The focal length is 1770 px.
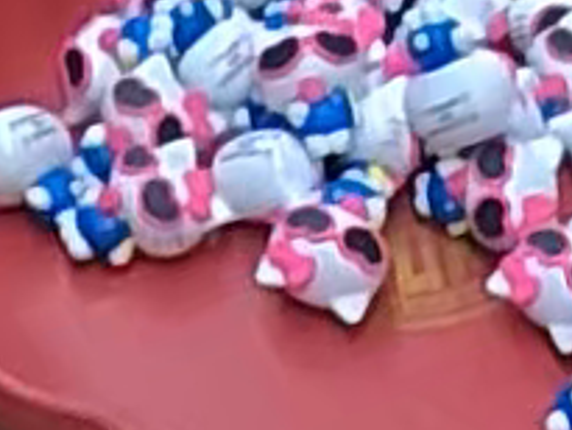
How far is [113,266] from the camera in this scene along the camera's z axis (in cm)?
40.3

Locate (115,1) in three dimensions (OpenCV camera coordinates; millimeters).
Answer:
(-42, -53, 447)

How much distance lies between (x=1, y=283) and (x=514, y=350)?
0.117 meters

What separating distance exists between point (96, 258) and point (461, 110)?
0.291 feet

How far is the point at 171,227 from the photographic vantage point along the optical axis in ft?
1.305

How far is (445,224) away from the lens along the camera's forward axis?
412 millimetres

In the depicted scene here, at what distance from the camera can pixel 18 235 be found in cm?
41.1

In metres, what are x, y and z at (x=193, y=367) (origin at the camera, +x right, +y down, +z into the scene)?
(-0.020, 0.033, 0.390)

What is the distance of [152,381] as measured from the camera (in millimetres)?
388

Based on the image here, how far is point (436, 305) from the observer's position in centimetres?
40.2

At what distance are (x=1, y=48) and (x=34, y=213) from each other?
0.047 metres

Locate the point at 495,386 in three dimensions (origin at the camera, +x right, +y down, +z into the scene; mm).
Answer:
(45, 37, 379)

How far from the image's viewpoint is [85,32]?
1.433 feet

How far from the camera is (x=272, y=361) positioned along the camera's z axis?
0.389m

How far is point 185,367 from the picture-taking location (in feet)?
1.279
